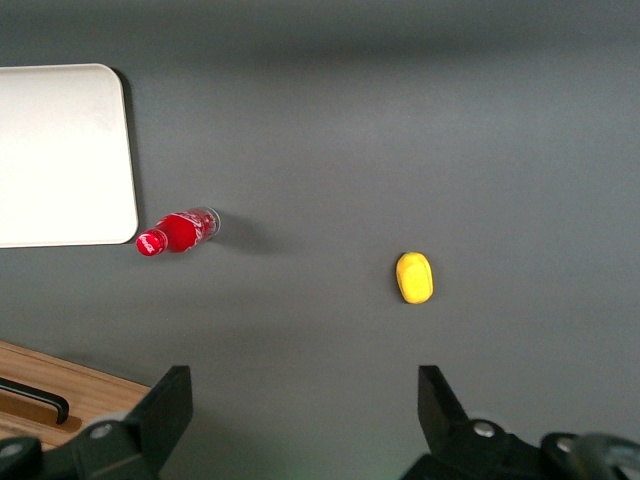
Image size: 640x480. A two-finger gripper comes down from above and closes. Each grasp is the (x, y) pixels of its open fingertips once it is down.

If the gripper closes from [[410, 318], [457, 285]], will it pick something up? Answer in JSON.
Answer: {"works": false, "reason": "misses"}

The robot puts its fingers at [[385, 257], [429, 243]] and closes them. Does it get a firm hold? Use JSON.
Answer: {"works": false, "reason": "slips"}

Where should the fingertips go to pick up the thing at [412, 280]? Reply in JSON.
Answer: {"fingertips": [[390, 280], [434, 270]]}

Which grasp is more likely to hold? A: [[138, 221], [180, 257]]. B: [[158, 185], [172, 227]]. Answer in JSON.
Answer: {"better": "A", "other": "finger_hits_object"}

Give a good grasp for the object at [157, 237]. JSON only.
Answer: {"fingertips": [[158, 216], [176, 255]]}

